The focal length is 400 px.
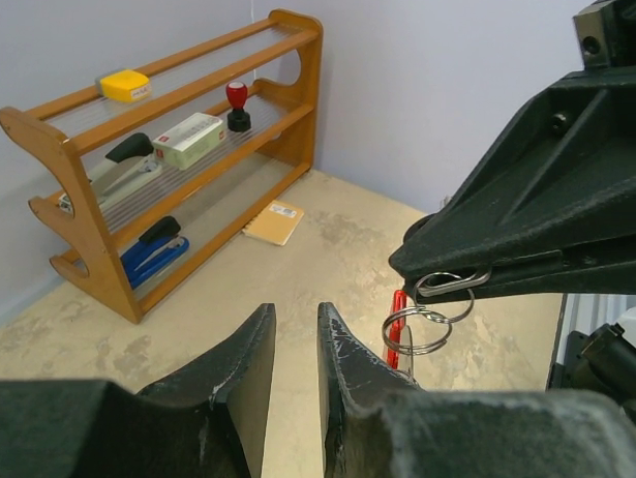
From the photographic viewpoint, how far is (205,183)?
595 mm

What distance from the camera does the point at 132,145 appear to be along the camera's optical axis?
55.1 centimetres

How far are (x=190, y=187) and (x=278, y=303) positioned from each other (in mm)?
220

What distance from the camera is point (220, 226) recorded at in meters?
0.75

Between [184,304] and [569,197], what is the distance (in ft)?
1.94

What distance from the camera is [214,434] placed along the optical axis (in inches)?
2.20

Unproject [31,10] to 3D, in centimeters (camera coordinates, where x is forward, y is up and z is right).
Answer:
(49.2, 27.9, -35.1)

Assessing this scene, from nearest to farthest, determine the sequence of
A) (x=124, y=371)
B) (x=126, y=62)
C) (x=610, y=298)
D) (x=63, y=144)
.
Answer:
(x=63, y=144), (x=124, y=371), (x=126, y=62), (x=610, y=298)

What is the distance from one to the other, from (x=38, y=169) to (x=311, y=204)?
460 mm

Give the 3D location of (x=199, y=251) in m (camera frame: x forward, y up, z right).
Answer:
(0.672, -0.022, -0.199)

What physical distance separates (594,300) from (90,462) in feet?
2.65

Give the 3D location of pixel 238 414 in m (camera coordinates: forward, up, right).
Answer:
(0.073, -0.032, -0.015)

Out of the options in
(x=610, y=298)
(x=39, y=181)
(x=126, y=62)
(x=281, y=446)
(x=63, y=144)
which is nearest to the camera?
(x=63, y=144)

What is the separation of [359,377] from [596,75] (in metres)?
0.12

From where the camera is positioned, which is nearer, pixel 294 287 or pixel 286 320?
pixel 286 320

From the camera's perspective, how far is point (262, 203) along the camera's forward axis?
781 mm

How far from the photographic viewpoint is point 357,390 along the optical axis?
75mm

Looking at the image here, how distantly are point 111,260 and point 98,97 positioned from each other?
194 millimetres

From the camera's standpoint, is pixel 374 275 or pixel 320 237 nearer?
pixel 374 275

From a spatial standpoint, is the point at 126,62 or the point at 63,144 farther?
the point at 126,62

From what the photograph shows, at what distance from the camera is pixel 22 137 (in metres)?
0.41

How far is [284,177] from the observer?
0.85 m

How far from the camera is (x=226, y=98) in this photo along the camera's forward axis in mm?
725
